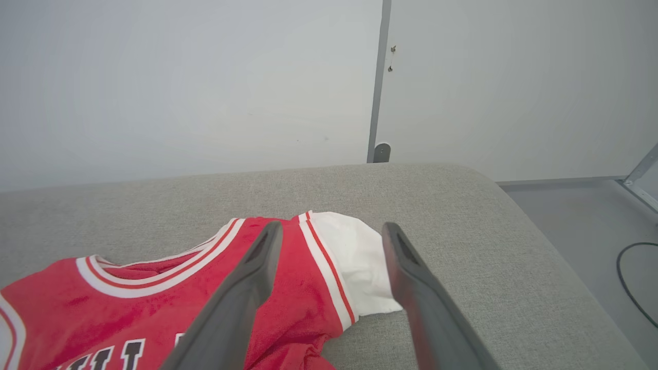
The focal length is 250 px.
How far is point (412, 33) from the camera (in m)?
0.497
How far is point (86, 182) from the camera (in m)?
0.575
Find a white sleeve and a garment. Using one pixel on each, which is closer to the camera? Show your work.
White sleeve: pixel (350, 240), depth: about 23.6 cm
Garment: pixel (99, 315), depth: about 19.7 cm
Depths: 19.7 < 23.6
Answer: garment
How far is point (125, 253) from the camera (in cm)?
26.8
